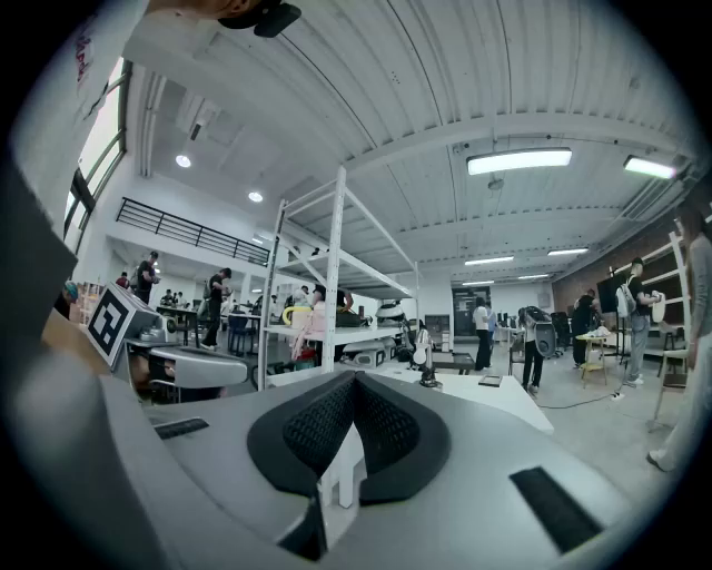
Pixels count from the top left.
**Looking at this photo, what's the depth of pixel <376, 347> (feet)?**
Its depth is about 4.9 feet.

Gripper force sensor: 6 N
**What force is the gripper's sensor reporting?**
The gripper's force sensor is reporting 6 N.

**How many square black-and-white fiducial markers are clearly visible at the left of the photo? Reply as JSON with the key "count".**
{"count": 1}

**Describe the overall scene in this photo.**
A wide-angle camera looks past a grey gripper with black textured fingertips into a large, white-ceilinged indoor workspace. A white metal shelving rack stands near the middle, with tables and equipment around it. Several people are standing around the room.

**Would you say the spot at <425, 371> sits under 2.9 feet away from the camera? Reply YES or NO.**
YES

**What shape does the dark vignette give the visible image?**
Roughly circular, like a fisheye view

